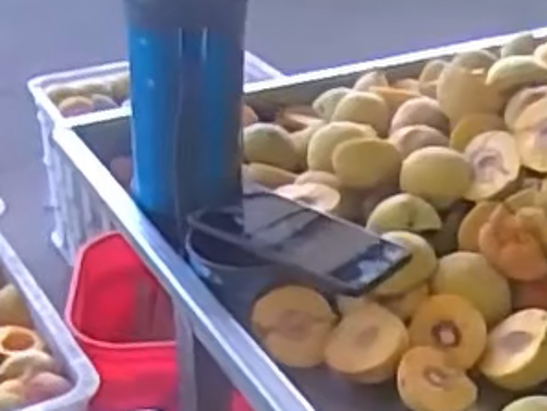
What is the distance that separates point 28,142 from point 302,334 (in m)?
1.76

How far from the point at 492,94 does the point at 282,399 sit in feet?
1.36

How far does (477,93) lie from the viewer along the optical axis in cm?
97.8

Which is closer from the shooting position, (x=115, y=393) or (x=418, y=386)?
(x=418, y=386)

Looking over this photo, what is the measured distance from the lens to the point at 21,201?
230.8cm

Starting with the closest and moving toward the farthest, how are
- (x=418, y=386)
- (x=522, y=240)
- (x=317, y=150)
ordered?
1. (x=418, y=386)
2. (x=522, y=240)
3. (x=317, y=150)

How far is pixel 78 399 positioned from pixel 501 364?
0.42 metres

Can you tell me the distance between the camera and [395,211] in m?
0.86

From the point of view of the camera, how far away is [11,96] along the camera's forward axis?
251.9cm

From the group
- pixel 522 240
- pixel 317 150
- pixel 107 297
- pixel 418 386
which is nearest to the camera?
pixel 418 386

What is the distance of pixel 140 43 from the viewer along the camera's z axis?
85.1cm

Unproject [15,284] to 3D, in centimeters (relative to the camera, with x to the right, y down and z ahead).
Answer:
(-28.2, 8.7, 115.6)

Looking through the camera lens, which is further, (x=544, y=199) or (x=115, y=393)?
(x=115, y=393)

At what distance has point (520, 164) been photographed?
86.8 centimetres

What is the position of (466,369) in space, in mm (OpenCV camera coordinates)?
(142, 120, 763)

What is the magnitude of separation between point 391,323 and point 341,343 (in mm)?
40

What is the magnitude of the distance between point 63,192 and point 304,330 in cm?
87.6

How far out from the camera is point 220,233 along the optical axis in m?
0.83

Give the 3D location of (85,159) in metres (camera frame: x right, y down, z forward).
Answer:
(-0.178, -0.043, 1.003)

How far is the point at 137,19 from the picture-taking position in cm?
84.0

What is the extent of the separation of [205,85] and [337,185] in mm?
153

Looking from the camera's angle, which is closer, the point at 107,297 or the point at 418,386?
the point at 418,386

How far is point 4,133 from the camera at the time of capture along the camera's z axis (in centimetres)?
245.3
